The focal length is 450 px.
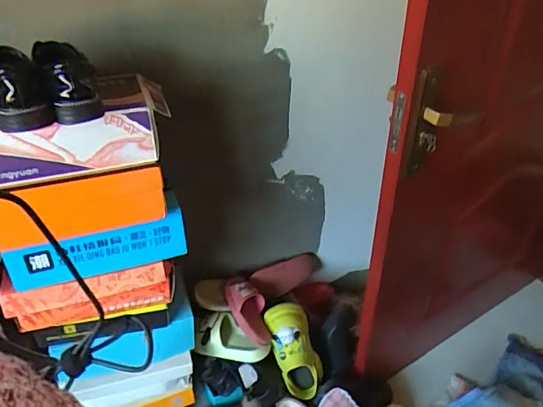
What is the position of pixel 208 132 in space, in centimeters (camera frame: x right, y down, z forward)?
(-16.4, -18.6, 117.5)

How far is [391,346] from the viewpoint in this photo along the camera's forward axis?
1.436m

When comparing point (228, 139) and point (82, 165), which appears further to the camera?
point (228, 139)

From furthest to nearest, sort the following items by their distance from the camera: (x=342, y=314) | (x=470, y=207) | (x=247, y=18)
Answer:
(x=342, y=314)
(x=470, y=207)
(x=247, y=18)

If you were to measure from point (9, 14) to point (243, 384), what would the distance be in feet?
4.232

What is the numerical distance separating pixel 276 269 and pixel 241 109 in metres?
0.546

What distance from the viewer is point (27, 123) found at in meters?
0.682

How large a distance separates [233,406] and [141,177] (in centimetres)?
84.0

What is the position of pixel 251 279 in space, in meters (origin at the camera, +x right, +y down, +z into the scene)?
(-0.061, 0.233, 1.407)

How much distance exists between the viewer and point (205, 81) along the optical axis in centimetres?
106.6

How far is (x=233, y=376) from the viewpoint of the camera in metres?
1.326

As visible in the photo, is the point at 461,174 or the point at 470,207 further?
the point at 470,207

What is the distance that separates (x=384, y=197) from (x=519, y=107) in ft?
1.146

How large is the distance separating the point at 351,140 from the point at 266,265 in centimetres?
47.5

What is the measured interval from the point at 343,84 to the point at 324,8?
26.5 cm

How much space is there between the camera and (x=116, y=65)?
1298 millimetres

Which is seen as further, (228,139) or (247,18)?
(228,139)

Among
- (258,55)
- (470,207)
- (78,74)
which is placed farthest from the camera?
(470,207)

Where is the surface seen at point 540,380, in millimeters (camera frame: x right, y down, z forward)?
(845, 555, 1427)

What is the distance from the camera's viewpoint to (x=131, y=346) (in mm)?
1131

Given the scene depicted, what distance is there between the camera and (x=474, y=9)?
80.2cm

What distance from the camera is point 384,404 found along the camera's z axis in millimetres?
1295

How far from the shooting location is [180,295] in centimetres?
126.9
